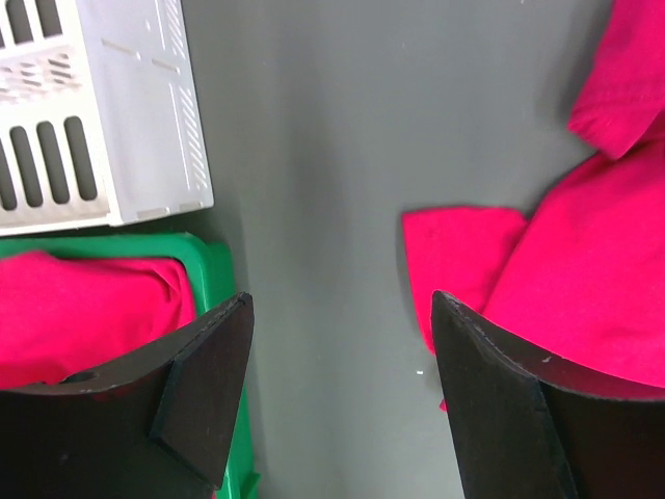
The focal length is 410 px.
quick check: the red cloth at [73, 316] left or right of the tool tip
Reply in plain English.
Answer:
The side of the gripper that the red cloth at [73, 316] is on is the left.
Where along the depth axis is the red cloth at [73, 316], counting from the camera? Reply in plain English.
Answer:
From the viewpoint of this photo, the red cloth at [73, 316] is 22.1 centimetres away.
